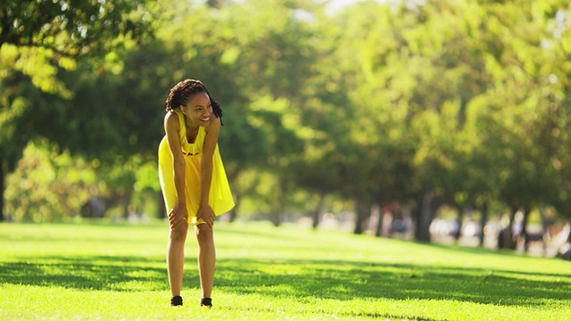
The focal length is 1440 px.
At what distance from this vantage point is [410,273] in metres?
21.9

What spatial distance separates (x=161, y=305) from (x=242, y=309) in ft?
2.38

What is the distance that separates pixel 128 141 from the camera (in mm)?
57150

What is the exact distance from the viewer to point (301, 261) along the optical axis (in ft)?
88.0

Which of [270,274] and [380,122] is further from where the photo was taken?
[380,122]

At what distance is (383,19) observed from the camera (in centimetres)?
4372

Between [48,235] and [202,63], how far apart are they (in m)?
17.7

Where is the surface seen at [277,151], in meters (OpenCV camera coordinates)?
(-0.36, -0.45, 69.16)

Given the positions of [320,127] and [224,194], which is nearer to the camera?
[224,194]

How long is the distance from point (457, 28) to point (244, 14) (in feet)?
72.1

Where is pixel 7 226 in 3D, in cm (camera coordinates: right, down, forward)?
(-959, 229, 4980)

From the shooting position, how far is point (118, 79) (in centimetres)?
5381

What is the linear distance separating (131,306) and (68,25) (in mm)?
11181

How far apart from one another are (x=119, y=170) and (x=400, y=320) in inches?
2520

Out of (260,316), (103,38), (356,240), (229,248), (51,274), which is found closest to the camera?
(260,316)

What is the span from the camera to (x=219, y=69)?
59.0 meters

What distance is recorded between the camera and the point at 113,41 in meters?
25.2

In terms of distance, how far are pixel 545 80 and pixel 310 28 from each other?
2239 centimetres

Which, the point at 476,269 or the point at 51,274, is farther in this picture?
the point at 476,269

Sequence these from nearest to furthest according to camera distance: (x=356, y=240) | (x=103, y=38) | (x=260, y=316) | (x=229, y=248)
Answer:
(x=260, y=316)
(x=103, y=38)
(x=229, y=248)
(x=356, y=240)

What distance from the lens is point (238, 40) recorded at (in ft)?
205

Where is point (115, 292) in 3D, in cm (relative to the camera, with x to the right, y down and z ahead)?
(-171, 133, 1453)

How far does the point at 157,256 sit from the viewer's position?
2719 centimetres
